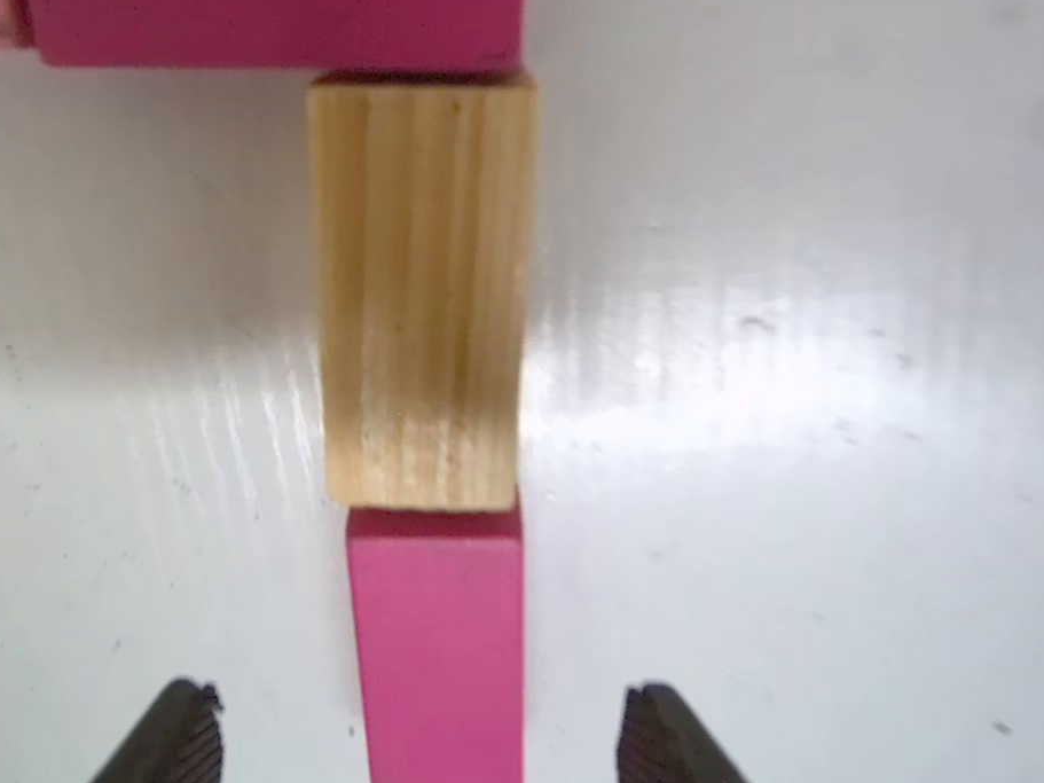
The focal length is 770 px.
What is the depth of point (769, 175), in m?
0.109
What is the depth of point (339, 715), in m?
0.155
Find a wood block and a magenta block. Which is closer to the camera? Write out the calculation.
Wood block: at (423, 154), depth ~ 9.7 cm
Magenta block: at (439, 608), depth ~ 12.5 cm
Compare the depths: 9.7 < 12.5
Closer: wood block
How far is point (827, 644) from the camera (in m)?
0.141
